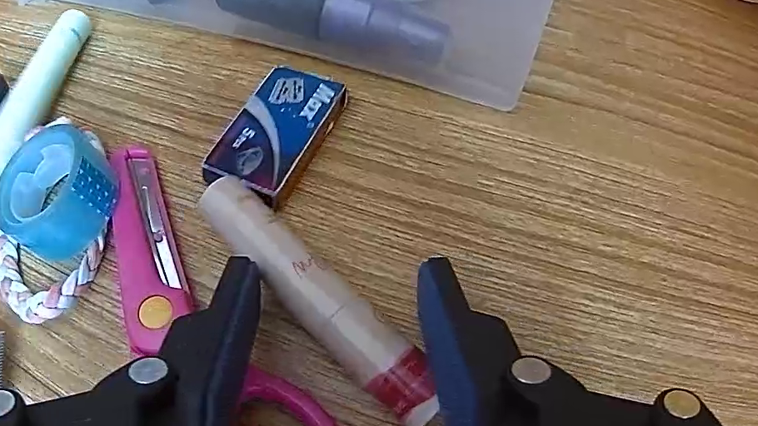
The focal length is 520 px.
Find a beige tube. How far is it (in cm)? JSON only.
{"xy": [365, 344], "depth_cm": 11.1}
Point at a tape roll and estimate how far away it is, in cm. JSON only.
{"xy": [36, 194], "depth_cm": 14.2}
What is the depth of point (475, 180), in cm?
15.3
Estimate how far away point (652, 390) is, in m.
0.11
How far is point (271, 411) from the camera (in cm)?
11.2
